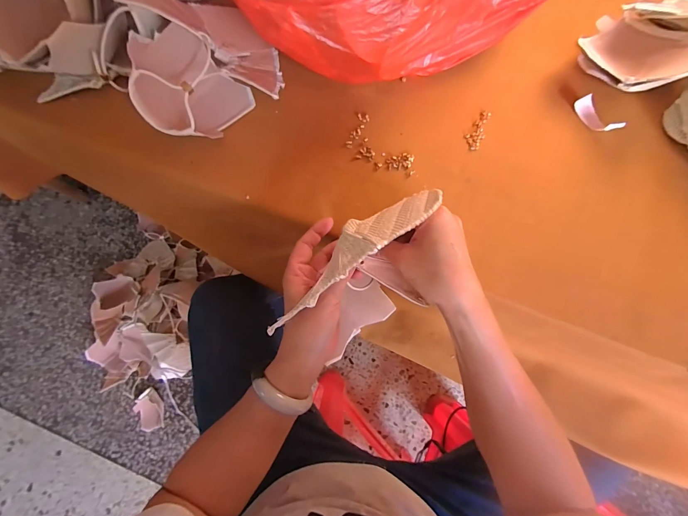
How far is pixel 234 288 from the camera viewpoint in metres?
0.487

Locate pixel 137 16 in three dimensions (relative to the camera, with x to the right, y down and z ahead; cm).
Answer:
(-23.1, -27.1, 35.5)

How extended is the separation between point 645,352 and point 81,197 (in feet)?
4.877

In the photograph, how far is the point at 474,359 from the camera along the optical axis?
28.3cm

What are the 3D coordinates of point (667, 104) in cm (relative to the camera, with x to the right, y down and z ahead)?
(39.8, -18.9, 39.1)

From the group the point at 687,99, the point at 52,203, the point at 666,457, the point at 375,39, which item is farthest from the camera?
the point at 52,203

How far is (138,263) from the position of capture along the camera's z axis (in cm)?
104.3

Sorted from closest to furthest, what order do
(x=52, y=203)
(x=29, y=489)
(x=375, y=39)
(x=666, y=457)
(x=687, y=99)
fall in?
(x=375, y=39)
(x=687, y=99)
(x=666, y=457)
(x=29, y=489)
(x=52, y=203)

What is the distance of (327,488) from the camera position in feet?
1.182

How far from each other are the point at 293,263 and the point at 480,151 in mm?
262

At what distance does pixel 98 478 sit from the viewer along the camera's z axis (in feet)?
3.042

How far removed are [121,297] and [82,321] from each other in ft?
0.580

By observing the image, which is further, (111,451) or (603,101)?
(111,451)

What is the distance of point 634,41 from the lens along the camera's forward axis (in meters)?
0.399

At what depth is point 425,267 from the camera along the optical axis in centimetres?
27.9

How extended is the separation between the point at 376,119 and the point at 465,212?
159 mm

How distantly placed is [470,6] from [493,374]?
372 millimetres

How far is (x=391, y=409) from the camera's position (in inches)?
38.00

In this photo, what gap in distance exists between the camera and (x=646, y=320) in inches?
12.94

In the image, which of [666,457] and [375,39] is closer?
[375,39]

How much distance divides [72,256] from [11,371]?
378 mm

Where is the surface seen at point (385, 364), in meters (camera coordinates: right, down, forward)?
(0.130, 0.334, 0.996)
